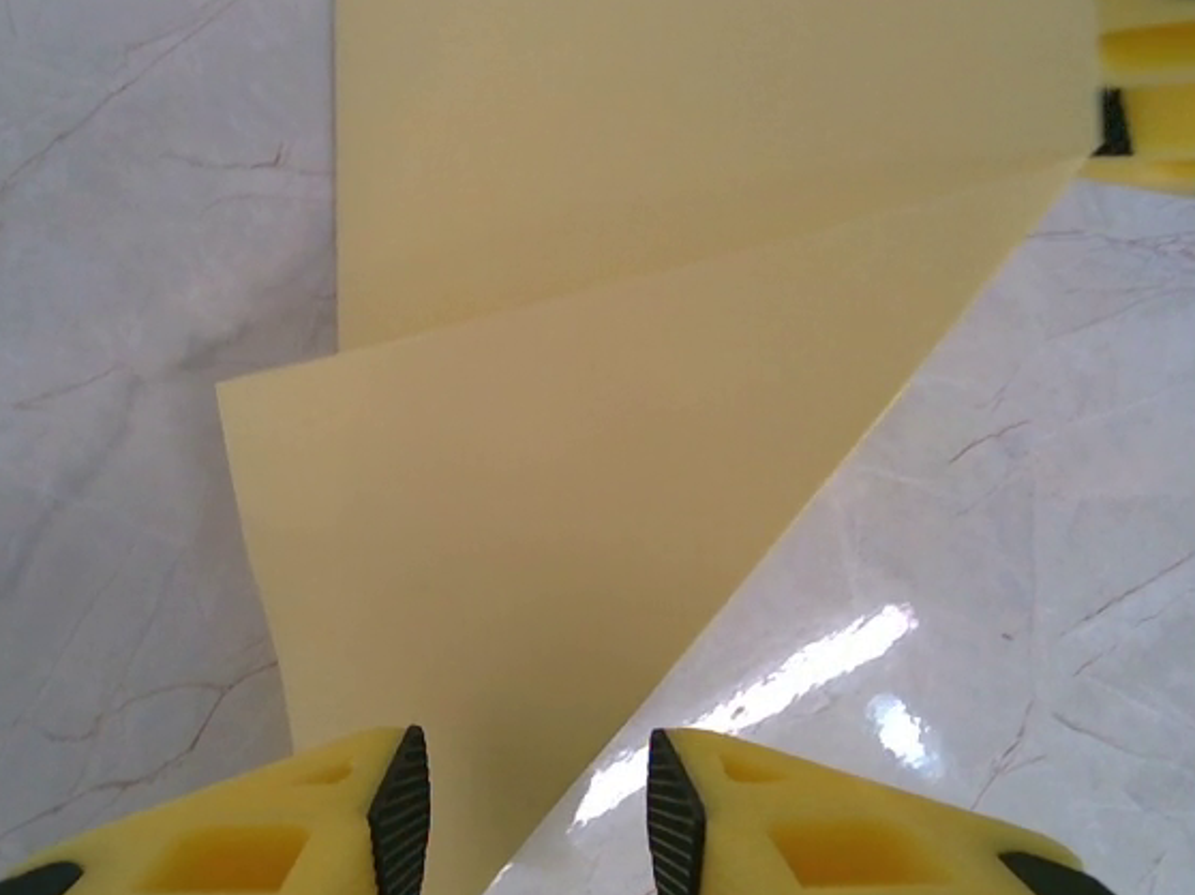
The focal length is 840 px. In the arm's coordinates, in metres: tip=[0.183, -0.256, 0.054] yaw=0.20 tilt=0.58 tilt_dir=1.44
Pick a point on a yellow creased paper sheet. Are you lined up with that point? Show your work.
Yellow creased paper sheet: pixel (677, 193)
Going straight down, the gripper lands at: (483, 704)
Error right in the picture ~ 0.033 m
Error up in the picture ~ 0.082 m
Picture right, in the arm's axes = (cos(yaw), sin(yaw)) = (cos(0.20), sin(0.20)) = (0.980, 0.199)
Picture up, in the arm's axes = (-sin(yaw), cos(yaw)) = (-0.199, 0.980)
Move = error right * picture right + error up * picture up = 0.033 * (0.980, 0.199) + 0.082 * (-0.199, 0.980) = (0.016, 0.087) m
Target = tip + move = (0.183, -0.256) + (0.016, 0.087) = (0.199, -0.169) m
Length of the move = sqrt(0.016**2 + 0.087**2) = 0.088 m
Lined up (within 0.02 m)? 0.088 >= 0.02, so no
